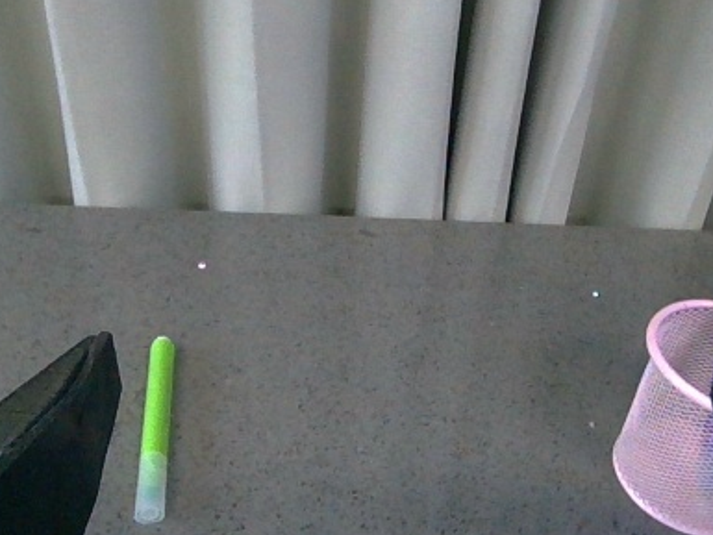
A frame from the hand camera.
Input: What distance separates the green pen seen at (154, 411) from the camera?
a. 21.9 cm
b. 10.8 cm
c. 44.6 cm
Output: c
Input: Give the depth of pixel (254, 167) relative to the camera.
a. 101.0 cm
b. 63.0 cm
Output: b
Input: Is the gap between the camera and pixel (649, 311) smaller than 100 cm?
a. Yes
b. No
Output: a
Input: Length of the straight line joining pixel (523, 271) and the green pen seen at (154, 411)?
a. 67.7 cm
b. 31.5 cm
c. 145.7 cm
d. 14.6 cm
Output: b
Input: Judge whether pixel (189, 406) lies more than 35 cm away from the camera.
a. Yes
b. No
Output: a
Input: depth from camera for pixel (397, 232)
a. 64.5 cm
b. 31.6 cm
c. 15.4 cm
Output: a
